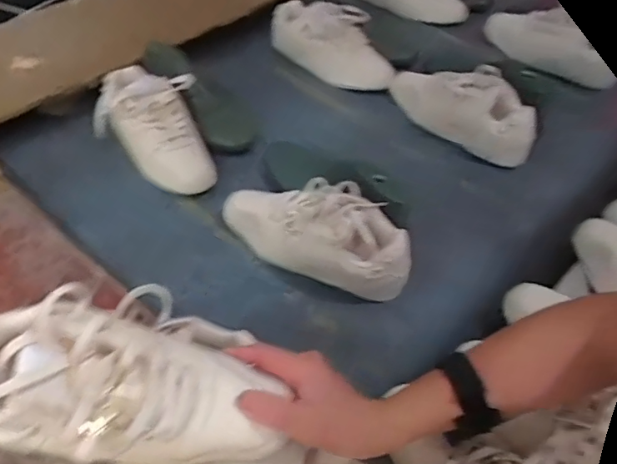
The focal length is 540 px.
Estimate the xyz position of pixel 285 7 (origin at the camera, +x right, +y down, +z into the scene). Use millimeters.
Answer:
(-43, -422, 1023)

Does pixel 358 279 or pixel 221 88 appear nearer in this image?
pixel 358 279

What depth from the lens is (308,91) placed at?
3.522 ft

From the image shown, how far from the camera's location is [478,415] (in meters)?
0.429

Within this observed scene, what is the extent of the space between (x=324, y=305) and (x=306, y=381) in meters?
0.260

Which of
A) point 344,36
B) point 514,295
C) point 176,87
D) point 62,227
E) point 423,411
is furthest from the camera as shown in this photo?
point 344,36

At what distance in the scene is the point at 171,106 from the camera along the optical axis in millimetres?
827

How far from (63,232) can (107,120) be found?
8.47 inches

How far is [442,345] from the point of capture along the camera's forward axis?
659 mm

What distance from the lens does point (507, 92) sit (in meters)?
0.870

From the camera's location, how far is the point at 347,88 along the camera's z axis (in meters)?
1.052

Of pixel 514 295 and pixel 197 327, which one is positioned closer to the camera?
pixel 197 327

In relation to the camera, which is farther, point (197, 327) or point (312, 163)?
point (312, 163)

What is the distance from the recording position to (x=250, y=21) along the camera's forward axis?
3.476ft

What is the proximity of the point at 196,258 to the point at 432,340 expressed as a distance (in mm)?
317

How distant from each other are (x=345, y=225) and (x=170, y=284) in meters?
0.242

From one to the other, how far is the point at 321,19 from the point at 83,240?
610mm

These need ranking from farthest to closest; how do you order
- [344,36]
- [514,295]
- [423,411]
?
[344,36] > [514,295] > [423,411]

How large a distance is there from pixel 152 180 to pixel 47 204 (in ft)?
0.491

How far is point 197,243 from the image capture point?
0.728 m

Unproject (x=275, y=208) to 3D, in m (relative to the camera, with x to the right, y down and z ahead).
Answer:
(-0.044, -0.031, 0.720)

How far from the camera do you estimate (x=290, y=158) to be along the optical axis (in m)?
0.907

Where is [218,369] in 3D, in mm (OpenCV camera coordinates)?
(-68, 104, 413)
